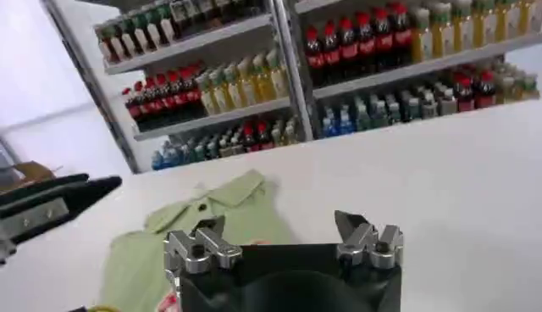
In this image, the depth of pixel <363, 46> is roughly 116 centimetres.
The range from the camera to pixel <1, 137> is 247 centimetres.
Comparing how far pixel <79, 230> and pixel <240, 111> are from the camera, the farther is pixel <240, 111>.
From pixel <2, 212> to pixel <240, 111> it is 120 centimetres.
